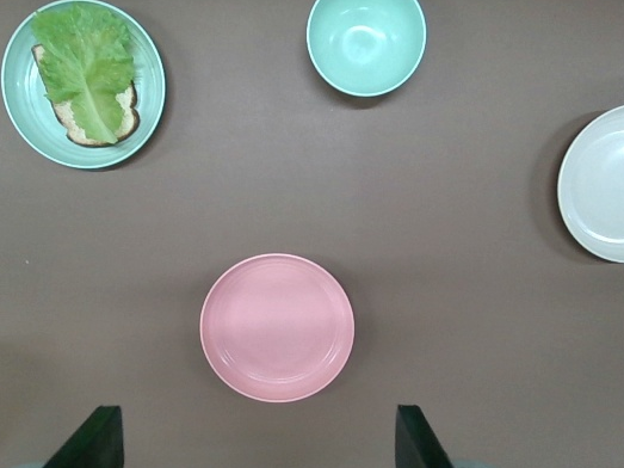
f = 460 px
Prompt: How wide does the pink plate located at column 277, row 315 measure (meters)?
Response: 0.196 m

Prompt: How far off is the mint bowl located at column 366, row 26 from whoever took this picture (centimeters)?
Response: 55.6 cm

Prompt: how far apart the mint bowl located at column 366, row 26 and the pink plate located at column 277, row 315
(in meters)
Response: 0.378 m

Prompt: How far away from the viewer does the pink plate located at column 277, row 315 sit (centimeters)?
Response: 61.0 cm

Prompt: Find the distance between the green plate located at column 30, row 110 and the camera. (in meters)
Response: 0.571 m

